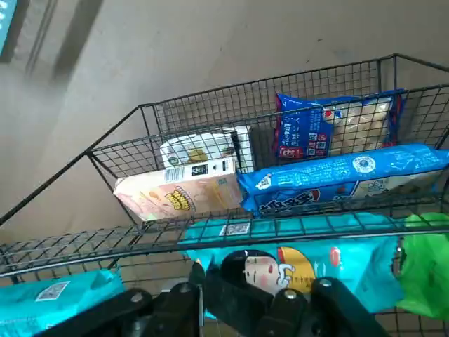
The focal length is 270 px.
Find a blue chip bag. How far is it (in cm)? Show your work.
Location: (401, 168)
Opposite edges: (341, 155), (348, 198)
Size in the image = √((348 - 341)² + (198 - 155)²) = 44 px
Physical size ≈ 4.9 cm
Depth = focal length × physical size / size in the image = 270 × 4.9 / 44 = 30.1 cm
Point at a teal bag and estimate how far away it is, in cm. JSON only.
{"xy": [35, 307], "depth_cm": 16.8}
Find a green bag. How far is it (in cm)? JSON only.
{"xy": [424, 272], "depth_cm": 12.4}
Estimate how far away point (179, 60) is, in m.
0.488
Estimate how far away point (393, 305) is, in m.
0.132
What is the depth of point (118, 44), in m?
0.497
